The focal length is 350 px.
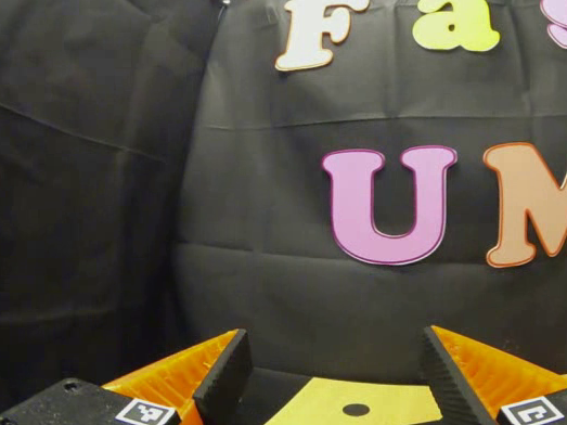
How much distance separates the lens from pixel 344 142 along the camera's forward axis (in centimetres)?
79.9

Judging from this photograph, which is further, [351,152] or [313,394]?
[351,152]

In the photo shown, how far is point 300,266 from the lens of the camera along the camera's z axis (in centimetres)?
79.6

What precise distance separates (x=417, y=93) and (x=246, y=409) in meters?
1.018

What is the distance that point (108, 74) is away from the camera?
65.4cm

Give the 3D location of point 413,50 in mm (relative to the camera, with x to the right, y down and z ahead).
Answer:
(324, -466, 737)

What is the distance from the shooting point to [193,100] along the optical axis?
38.96 inches

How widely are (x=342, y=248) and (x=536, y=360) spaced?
0.557 metres

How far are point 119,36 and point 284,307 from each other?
0.831m

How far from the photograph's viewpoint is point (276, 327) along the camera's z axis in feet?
2.638

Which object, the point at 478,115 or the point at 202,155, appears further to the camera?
the point at 202,155

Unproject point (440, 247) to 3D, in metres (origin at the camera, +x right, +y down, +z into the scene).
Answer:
(0.325, 0.092, 0.665)

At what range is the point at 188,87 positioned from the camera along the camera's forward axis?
3.120ft

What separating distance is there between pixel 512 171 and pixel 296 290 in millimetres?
570

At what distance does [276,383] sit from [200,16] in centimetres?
124.9

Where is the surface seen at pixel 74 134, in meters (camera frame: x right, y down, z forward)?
(-0.435, -0.157, 0.594)

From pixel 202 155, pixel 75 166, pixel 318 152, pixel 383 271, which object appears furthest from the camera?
pixel 202 155

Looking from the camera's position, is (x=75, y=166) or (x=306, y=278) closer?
(x=75, y=166)

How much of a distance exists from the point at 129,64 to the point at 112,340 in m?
0.731

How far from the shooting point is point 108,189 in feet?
2.301

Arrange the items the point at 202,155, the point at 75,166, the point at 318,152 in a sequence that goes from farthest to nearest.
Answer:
the point at 202,155 > the point at 318,152 > the point at 75,166

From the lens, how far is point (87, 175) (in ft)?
2.102

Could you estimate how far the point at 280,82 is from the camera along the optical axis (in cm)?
91.1
